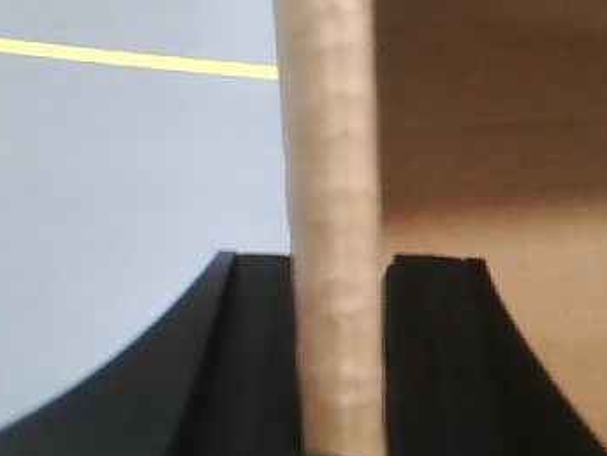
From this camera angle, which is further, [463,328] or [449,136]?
[449,136]

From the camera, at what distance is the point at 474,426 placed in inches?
3.27

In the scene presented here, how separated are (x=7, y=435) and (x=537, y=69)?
0.24 meters

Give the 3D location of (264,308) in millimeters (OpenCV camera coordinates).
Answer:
(-4, 9, 104)

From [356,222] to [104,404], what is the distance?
1.17 inches

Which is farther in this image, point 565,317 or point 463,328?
point 565,317

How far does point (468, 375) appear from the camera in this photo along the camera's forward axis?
90 mm

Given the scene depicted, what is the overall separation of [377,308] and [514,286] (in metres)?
0.23

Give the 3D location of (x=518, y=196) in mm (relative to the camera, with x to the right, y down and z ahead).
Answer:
(74, -11, 300)

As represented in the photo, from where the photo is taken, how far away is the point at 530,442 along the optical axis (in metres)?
0.08

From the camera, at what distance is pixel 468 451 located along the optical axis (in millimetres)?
80

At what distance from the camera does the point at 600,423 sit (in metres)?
0.32

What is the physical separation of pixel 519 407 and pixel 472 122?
0.22m

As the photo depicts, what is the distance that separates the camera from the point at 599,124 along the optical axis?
301 millimetres

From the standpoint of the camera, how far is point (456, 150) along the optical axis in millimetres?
303

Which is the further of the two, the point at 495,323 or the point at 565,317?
the point at 565,317

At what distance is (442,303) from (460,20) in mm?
211

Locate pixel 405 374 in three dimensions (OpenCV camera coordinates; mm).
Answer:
(10, 15, 90)

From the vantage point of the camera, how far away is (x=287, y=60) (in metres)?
0.09

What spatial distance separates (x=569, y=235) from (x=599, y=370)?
0.165 ft

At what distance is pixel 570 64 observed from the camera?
11.47 inches
